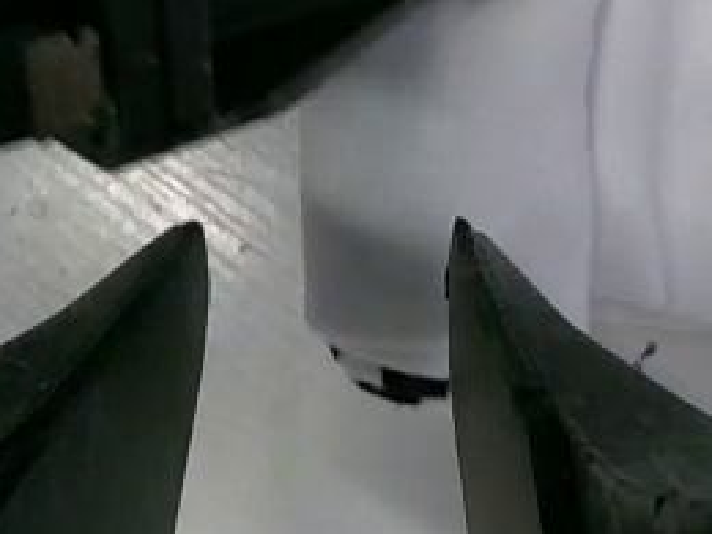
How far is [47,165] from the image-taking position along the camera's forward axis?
7.87 inches

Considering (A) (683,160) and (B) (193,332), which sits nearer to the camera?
(B) (193,332)

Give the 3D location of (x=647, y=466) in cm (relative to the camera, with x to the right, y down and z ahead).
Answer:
(1.9, 1.3, 7.3)

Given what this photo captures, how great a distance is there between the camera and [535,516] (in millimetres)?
76

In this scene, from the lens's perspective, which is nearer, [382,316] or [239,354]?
[382,316]

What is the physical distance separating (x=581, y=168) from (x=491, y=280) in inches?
2.62

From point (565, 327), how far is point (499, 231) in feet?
0.234

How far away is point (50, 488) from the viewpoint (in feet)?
0.271

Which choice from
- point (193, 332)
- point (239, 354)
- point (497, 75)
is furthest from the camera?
point (239, 354)

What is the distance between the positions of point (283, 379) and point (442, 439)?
3.0cm

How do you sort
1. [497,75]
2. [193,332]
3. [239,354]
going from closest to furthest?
[193,332] < [497,75] < [239,354]

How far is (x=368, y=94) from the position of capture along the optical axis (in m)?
0.170

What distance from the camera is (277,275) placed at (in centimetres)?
19.6

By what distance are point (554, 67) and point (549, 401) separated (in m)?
0.098

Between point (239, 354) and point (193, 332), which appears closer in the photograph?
point (193, 332)

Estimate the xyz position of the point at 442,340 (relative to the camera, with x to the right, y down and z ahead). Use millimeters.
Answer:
(14, 12, 179)

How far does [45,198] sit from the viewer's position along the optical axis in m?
0.201

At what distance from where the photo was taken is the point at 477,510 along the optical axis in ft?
0.385

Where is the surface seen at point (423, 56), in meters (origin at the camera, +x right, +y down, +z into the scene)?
(0.011, -0.033, 0.168)

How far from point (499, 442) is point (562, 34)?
0.319ft

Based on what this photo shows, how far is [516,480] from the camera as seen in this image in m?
0.086

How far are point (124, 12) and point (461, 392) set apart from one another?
2.56 inches

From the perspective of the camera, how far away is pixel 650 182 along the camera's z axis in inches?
7.19
